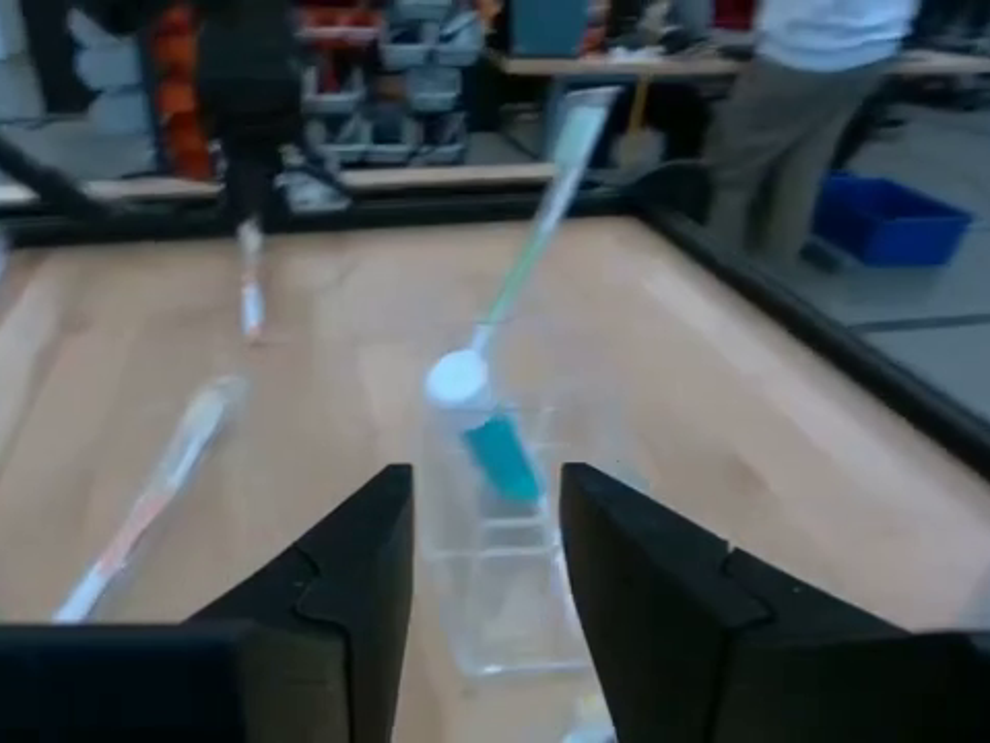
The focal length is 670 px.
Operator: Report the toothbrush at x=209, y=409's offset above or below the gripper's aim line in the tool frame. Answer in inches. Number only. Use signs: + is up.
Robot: -3.6
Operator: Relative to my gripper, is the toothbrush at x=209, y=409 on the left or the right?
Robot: left
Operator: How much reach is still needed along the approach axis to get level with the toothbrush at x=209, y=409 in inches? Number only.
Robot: 9.5
